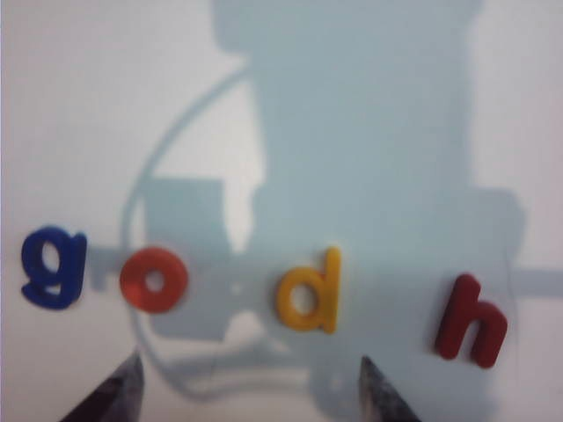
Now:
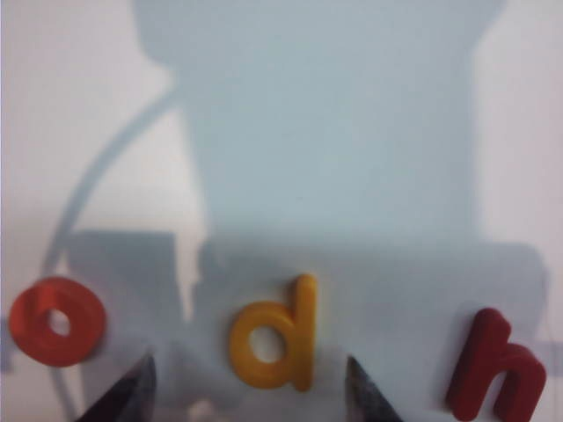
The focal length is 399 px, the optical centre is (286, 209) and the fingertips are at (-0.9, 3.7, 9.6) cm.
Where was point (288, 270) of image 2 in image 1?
[319, 242]
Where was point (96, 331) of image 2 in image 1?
[182, 286]
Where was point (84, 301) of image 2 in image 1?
[175, 264]
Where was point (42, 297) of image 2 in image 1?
[146, 261]
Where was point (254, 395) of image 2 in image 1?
[293, 337]
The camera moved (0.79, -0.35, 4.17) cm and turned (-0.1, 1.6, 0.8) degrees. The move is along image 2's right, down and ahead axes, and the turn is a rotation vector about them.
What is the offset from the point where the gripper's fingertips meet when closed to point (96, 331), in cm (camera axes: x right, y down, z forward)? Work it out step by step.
Same point in image 1: (182, 286)
Lens distortion: small
With the camera's turn undone = (182, 286) rotated by (0.1, -1.6, -0.8) degrees = (171, 287)
Disparity in x = 171 - 96 = 75 px
Pixels from centre = 171 - 286 = -115 px
Depth = (focal length * move right - pixels from centre * move ahead) / disparity = (399 * 0.79 - (-115) * 4.17) / 75 = (315.21 - (-479.55)) / 75 = 794.76 / 75 = 10.6 cm
Right of the camera = (x - centre x) * depth / focal length = (96 - 286) * 10.6 / 399 = -5.0 cm
Down from the camera = (y - centre y) * depth / focal length = (331 - 209) * 10.6 / 399 = 3.2 cm
Offset = (right, down, depth) - fingertips = (-5.0, 3.2, 10.6) - (-0.9, 3.7, 9.6) = (-4.1, -0.5, 1.0) cm
Is that point where the fingertips would close? maybe
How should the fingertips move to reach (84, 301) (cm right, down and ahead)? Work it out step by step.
Same point in image 1: (175, 264)
Lens distortion: small
With the camera's turn undone = (175, 264) rotated by (0.1, -1.6, -0.8) degrees = (164, 265)
Disparity in x = 164 - 84 = 80 px
Pixels from centre = 164 - 286 = -122 px
Depth = (focal length * move right - pixels from centre * move ahead) / disparity = (399 * 0.79 - (-122) * 4.17) / 80 = (315.21 - (-508.74)) / 80 = 823.95 / 80 = 10.3 cm
Right of the camera = (x - centre x) * depth / focal length = (84 - 286) * 10.3 / 399 = -5.2 cm
Down from the camera = (y - centre y) * depth / focal length = (301 - 209) * 10.3 / 399 = 2.4 cm
Offset = (right, down, depth) - fingertips = (-5.2, 2.4, 10.3) - (-0.9, 3.7, 9.6) = (-4.3, -1.3, 0.7) cm
Is that point where the fingertips would close? maybe
